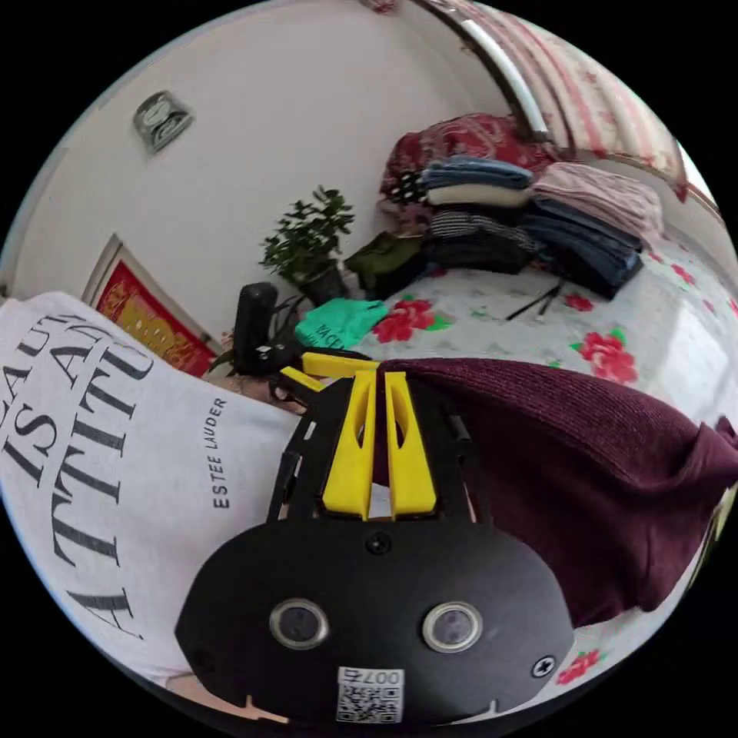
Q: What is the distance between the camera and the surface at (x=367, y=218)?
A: 158.2 centimeters.
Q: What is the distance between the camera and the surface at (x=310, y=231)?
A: 99.5 centimeters.
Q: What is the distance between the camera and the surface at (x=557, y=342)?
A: 52.3 centimeters.
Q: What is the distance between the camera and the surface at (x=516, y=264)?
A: 76.2 centimeters.
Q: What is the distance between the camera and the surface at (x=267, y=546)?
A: 4.3 centimeters.
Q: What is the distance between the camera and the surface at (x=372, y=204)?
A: 153.0 centimeters.
